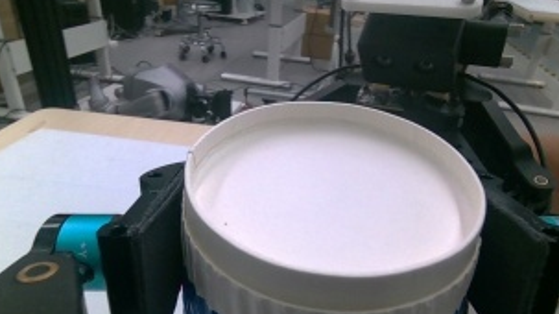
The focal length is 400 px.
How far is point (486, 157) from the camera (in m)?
0.174
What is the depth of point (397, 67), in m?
0.172
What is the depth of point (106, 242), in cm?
7.4
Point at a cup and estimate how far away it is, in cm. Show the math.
Position in the image: (334, 200)
Edge pixels: (185, 254), (476, 254)
Span in pixels = 476 - 185 = 291 px
Physical span: about 5.4 cm
Distance = focal length * physical span / span in pixels = 400 * 5.4 / 291 = 7.4 cm
